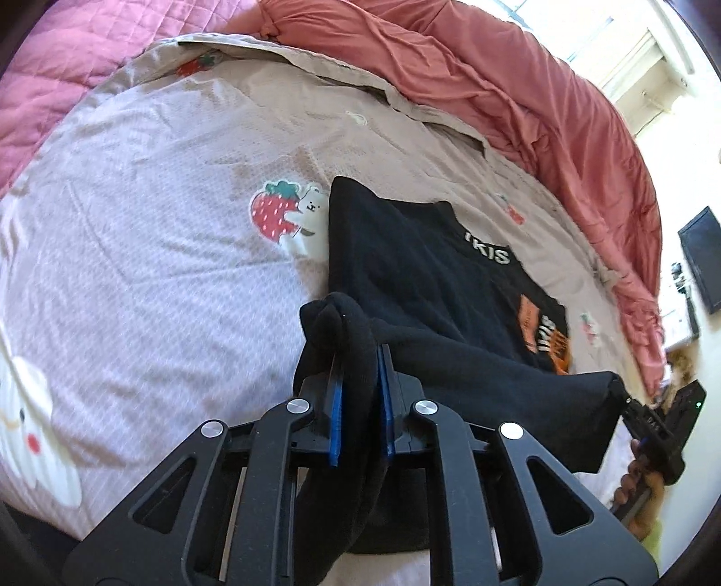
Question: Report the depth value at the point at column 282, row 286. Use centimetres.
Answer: 19.4 cm

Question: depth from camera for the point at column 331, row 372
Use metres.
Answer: 0.097 m

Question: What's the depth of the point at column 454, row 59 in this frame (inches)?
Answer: 16.0 in

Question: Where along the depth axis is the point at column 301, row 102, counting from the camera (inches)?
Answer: 12.1 in

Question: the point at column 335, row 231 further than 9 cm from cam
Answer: Yes

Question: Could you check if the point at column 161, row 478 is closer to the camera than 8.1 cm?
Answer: Yes

